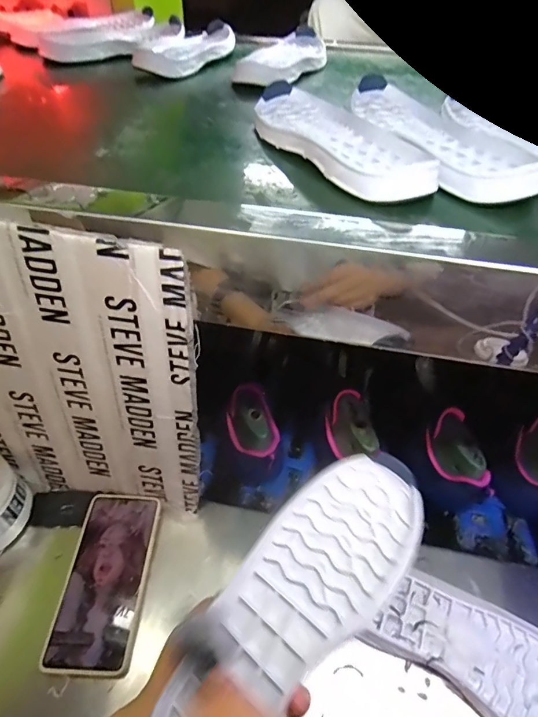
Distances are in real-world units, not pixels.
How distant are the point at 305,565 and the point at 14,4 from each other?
1.234 m

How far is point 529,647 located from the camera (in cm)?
40.7

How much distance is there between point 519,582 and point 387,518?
10.70 inches

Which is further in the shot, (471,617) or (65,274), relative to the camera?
(471,617)

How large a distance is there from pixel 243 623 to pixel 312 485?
109 millimetres

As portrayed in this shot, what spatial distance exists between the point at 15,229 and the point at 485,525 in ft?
1.973

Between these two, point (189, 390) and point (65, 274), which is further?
point (189, 390)

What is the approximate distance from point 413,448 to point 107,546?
1.319 feet

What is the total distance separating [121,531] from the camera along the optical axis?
0.464 metres

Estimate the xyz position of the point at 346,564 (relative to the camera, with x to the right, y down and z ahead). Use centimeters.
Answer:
(5.6, 14.9, 30.3)

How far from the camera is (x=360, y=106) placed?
474 mm

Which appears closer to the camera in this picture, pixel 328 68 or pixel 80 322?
pixel 80 322

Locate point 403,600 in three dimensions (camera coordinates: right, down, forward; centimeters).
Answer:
(13.7, 24.7, 42.7)

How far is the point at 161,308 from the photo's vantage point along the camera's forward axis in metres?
0.326

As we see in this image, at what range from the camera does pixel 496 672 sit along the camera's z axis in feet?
1.283

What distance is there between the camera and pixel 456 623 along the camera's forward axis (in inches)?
16.39

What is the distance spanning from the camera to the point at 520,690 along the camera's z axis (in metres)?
0.384

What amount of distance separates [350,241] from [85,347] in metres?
0.242

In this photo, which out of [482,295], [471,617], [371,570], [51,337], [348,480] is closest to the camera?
[371,570]

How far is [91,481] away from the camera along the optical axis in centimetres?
49.4

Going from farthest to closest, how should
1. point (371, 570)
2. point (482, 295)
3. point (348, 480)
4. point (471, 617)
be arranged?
point (482, 295) → point (471, 617) → point (348, 480) → point (371, 570)

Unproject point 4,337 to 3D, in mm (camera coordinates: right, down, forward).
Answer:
(-239, -19, 378)

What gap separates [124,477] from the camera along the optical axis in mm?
480
